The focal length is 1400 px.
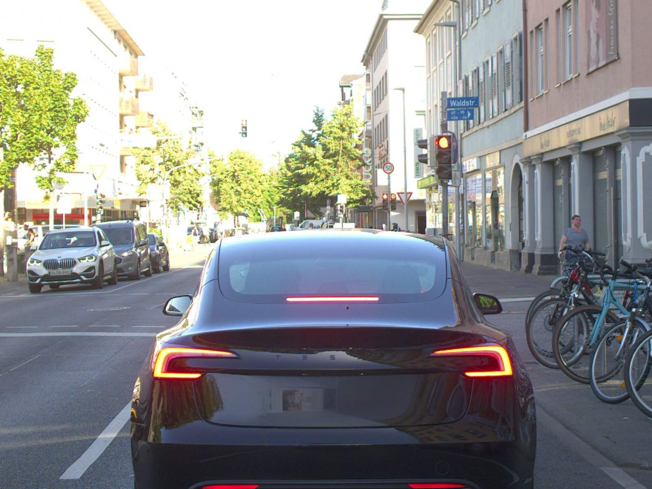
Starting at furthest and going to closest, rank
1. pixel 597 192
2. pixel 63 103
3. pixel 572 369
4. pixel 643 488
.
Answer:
1. pixel 63 103
2. pixel 597 192
3. pixel 572 369
4. pixel 643 488

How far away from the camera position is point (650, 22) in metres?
27.2

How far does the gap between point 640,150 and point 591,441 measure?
60.4ft

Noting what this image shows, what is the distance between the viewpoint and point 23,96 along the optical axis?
4469 centimetres

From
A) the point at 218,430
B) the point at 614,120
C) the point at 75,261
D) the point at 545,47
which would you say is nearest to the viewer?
the point at 218,430

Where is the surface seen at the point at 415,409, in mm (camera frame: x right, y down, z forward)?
(363, 668, 5686)

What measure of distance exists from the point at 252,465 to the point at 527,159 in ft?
122

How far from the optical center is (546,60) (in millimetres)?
38847

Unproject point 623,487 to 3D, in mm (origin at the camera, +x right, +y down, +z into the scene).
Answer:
(1707, 1384, 8010)

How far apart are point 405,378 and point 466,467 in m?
0.44

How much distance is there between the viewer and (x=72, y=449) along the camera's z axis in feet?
30.7

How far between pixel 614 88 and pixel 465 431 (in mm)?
25485

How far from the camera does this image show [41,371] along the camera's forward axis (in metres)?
14.4

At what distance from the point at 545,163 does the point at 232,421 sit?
33905 millimetres

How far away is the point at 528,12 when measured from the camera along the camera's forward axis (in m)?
41.6

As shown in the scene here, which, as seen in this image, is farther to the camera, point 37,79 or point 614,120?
point 37,79

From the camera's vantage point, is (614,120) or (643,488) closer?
(643,488)

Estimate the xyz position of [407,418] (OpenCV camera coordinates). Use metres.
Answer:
(0.32, 0.69, 5.56)

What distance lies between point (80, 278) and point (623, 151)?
13.6 m

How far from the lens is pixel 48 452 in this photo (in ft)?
30.6

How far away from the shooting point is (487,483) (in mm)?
5749

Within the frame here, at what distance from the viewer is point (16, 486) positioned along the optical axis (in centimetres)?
817

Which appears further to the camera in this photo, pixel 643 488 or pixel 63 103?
pixel 63 103
